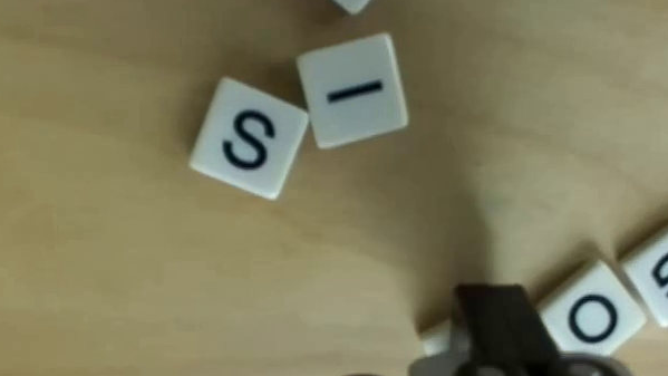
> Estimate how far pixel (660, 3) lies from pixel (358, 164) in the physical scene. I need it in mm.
69 millimetres.
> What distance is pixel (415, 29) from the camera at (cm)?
16 centimetres.
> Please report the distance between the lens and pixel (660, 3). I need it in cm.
17 centimetres.
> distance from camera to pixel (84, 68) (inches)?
6 inches.
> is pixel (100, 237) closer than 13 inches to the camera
Yes.
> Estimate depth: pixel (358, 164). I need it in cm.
17 centimetres.
